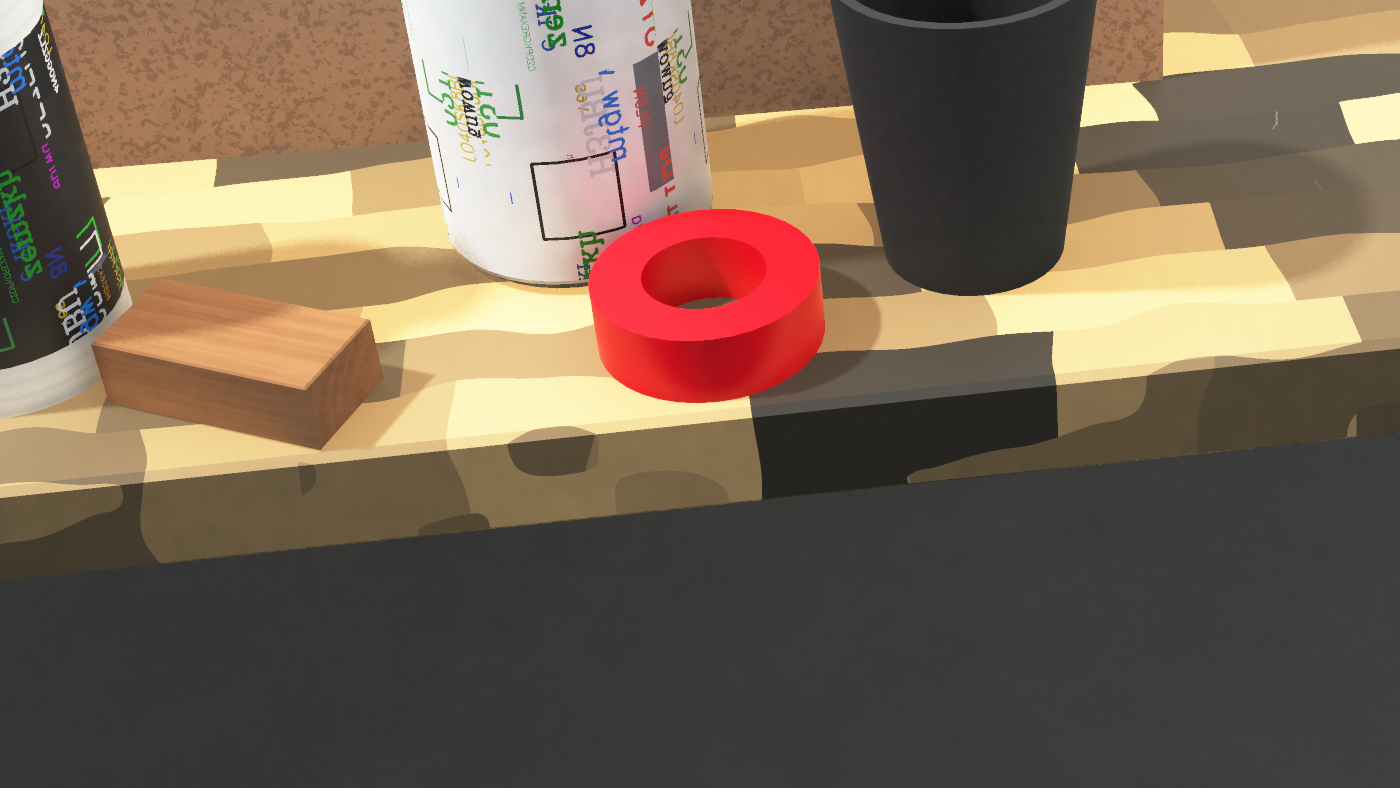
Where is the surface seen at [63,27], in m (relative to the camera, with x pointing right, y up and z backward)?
(-0.182, 0.105, -0.694)

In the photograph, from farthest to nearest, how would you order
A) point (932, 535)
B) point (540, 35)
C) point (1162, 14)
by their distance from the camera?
point (932, 535) > point (1162, 14) > point (540, 35)

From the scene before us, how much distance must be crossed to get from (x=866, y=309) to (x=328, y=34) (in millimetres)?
184

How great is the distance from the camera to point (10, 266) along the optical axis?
23.68 inches

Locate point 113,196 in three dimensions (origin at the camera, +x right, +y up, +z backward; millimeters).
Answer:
(-171, 58, -709)

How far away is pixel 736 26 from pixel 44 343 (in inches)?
8.38

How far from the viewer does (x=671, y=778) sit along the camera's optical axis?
137.9 centimetres

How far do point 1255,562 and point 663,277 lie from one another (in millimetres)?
924

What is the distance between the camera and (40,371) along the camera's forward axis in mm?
620

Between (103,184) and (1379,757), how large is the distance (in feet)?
2.86

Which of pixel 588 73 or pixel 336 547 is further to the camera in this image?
pixel 336 547

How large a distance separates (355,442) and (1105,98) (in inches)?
9.55

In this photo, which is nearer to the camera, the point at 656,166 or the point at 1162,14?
the point at 656,166

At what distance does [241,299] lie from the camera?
62.2cm

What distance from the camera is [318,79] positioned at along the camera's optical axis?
2.307 ft

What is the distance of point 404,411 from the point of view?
610 mm

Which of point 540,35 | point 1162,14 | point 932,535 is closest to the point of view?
point 540,35

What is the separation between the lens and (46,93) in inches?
23.39

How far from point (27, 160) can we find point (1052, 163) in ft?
0.83

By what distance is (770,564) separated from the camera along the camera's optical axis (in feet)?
4.98

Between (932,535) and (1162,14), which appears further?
(932,535)

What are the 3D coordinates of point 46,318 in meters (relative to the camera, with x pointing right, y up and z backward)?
(-0.165, 0.019, -0.614)

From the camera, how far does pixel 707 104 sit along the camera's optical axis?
2.320 feet
